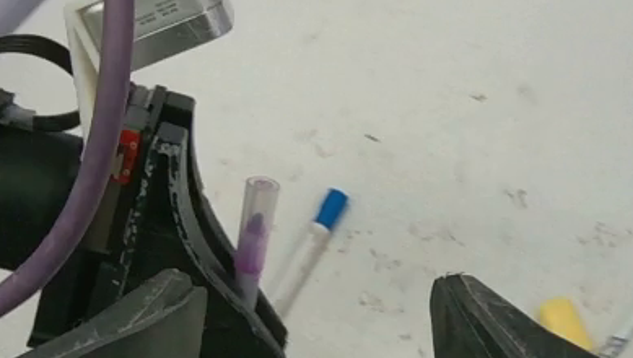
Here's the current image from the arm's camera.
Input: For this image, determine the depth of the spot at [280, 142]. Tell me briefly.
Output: 59.0 centimetres from the camera.
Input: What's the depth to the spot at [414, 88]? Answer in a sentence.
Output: I'd estimate 59.2 centimetres.
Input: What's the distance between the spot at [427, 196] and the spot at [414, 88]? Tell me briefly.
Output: Looks like 10.3 centimetres.
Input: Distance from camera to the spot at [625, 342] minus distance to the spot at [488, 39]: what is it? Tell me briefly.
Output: About -14.9 centimetres.
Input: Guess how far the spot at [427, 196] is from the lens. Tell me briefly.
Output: About 54.0 centimetres.
